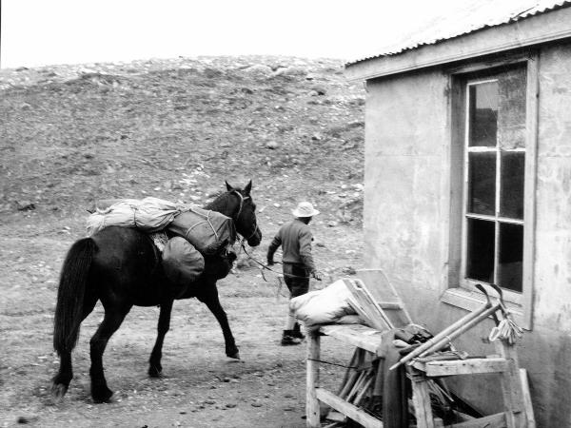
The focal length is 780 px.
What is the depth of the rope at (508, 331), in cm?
474.2
